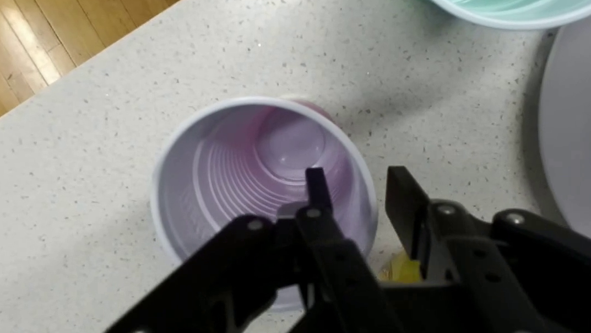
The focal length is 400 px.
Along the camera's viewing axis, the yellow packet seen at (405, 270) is 225mm out.
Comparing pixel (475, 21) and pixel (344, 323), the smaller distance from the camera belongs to pixel (344, 323).
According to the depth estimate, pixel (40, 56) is 1208mm from the camera.
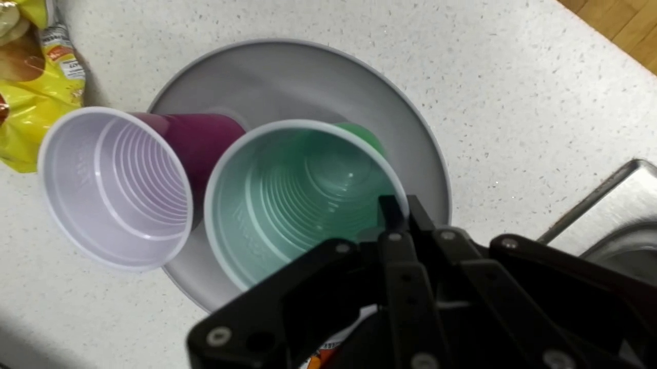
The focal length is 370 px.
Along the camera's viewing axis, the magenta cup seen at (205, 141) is 231mm out.
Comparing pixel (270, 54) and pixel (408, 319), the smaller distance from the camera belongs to pixel (408, 319).
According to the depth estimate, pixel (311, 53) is 274mm from the camera.
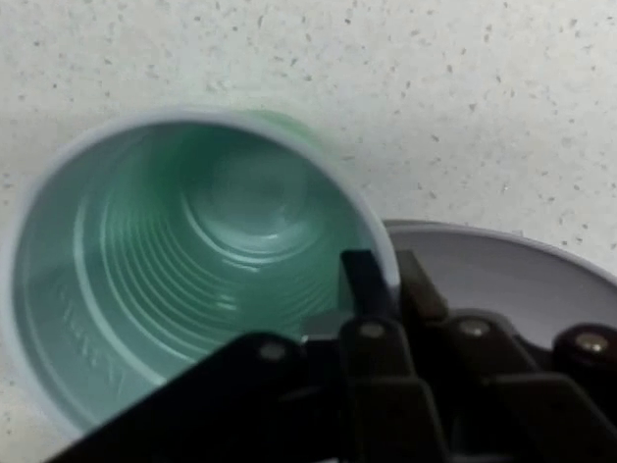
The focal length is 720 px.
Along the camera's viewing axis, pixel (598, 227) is 292mm out.
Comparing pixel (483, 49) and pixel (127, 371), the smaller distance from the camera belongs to pixel (127, 371).
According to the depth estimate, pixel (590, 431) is 93mm from the camera.
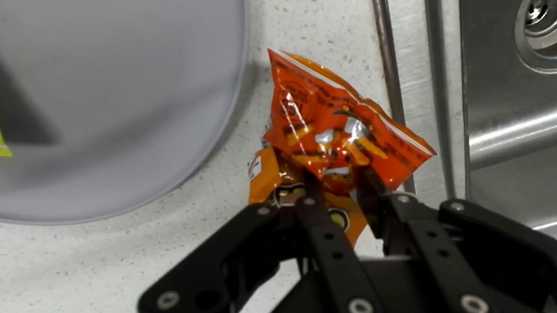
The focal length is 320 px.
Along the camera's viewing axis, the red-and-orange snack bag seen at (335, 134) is 149mm out.
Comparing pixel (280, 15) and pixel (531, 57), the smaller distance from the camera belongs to pixel (280, 15).
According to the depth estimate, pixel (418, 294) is 81mm from the camera.
